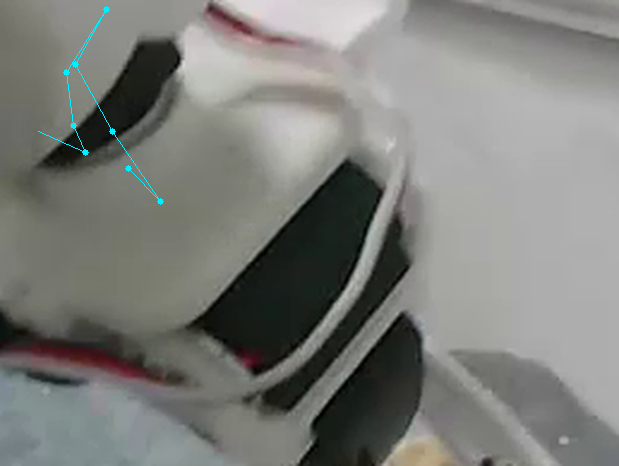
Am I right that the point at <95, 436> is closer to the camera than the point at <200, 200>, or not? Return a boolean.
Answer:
false
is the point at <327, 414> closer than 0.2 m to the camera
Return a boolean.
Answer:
true
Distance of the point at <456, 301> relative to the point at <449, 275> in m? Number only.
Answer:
0.021
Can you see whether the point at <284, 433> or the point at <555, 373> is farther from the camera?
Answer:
point at <555, 373>
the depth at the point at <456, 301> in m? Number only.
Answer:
0.754
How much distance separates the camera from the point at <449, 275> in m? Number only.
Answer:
0.764
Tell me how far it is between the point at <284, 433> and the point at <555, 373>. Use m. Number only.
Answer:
0.529
